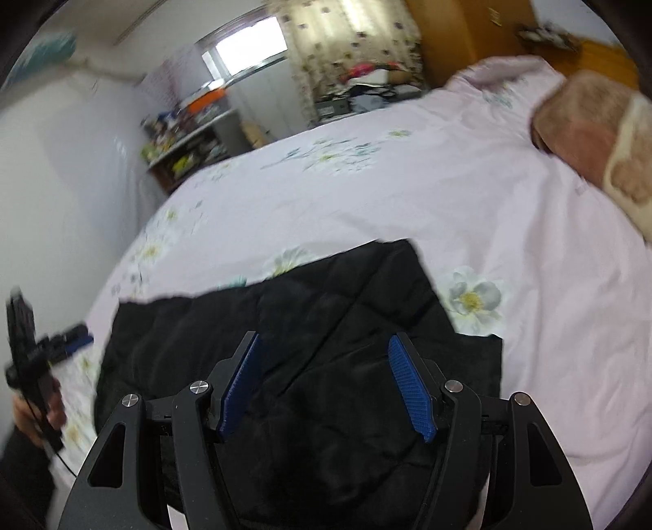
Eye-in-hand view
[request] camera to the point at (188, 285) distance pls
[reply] The distance from the camera to the point at (188, 285) is 0.468 m.
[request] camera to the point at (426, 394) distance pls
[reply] The distance from the camera to the point at (426, 394) is 0.071 m.
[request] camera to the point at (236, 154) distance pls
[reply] The distance from the camera to the point at (236, 154) is 1.503 m.
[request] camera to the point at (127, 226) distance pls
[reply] The distance from the camera to the point at (127, 226) is 1.259 m.
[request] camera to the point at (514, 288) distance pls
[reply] The distance from the camera to the point at (514, 288) is 0.227 m.
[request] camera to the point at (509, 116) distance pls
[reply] The distance from the camera to the point at (509, 116) is 0.503 m.
